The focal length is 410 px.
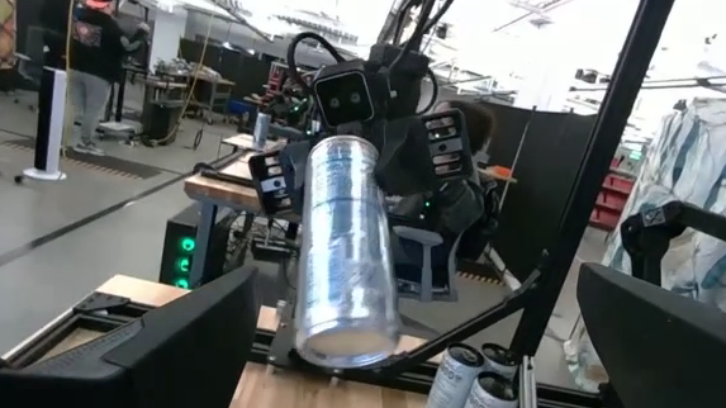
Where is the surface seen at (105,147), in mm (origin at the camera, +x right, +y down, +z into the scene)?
(-3171, -694, 5189)

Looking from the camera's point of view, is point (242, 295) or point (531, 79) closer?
point (242, 295)

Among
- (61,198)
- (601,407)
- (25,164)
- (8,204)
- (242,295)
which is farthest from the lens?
(25,164)

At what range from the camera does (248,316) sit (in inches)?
3.82

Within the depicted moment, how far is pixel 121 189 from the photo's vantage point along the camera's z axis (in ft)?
13.142

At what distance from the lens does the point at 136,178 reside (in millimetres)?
4447

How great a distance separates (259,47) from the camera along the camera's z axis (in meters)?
5.234

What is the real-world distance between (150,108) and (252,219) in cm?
342.8

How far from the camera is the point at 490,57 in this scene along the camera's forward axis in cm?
497.9

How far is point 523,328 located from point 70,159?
17.051 ft

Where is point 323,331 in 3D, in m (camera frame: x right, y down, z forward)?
(-0.018, 0.058, 0.185)

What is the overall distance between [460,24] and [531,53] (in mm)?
920

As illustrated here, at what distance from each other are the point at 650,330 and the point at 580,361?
3.043 meters

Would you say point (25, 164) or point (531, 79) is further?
point (531, 79)

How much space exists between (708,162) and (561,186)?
1.404 meters

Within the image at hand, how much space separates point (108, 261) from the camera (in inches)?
104.85

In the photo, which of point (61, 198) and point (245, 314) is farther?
point (61, 198)

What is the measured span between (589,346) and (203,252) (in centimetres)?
240.2

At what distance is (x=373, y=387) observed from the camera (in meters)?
0.691

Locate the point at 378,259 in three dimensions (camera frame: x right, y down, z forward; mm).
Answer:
(8, 29, 213)

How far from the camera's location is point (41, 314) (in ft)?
6.563

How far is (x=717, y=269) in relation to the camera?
1.760m

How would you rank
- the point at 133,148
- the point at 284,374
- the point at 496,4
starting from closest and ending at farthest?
1. the point at 284,374
2. the point at 496,4
3. the point at 133,148
